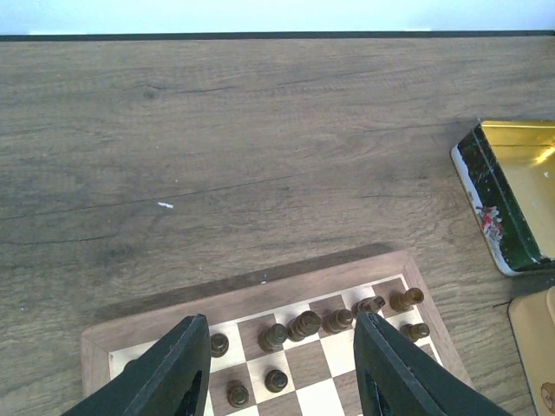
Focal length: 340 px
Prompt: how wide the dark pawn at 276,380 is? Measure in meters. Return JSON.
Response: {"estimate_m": 0.017}

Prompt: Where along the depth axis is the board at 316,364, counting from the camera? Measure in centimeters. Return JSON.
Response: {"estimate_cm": 26.5}

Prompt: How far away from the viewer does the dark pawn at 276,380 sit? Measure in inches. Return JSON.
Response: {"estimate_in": 9.5}

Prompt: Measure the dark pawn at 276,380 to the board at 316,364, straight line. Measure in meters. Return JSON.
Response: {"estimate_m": 0.039}

